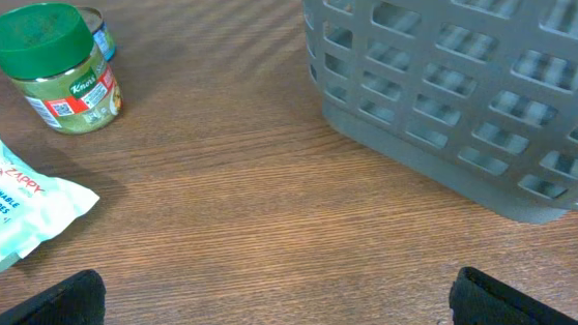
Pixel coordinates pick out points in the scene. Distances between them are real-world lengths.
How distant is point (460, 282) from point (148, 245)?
200 millimetres

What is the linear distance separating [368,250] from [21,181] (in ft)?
0.77

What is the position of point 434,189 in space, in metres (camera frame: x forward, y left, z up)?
(0.247, -0.107, -0.020)

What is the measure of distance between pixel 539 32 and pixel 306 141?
6.80 inches

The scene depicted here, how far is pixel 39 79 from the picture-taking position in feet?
0.79

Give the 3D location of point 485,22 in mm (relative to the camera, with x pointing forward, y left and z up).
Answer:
(141, -83, 59)

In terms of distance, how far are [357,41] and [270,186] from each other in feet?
0.39

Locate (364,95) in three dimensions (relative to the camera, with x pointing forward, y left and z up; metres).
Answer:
(0.220, -0.049, 0.043)

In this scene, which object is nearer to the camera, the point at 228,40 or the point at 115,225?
the point at 115,225

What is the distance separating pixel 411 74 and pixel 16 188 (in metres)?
0.26

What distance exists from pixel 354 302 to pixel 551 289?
12.1 cm

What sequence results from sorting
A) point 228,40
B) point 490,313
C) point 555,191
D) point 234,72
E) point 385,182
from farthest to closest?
point 228,40 → point 234,72 → point 385,182 → point 555,191 → point 490,313

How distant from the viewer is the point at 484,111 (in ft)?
0.57

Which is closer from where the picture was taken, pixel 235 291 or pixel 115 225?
pixel 235 291

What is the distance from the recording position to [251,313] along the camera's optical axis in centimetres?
19.7

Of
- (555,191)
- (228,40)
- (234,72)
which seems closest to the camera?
(555,191)

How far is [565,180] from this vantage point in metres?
0.18

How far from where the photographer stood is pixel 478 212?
23.4cm

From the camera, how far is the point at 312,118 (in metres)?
0.29

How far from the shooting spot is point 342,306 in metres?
0.20

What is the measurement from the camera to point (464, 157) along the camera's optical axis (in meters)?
0.21

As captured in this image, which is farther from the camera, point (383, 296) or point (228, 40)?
point (228, 40)

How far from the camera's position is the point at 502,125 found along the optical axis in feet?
0.57
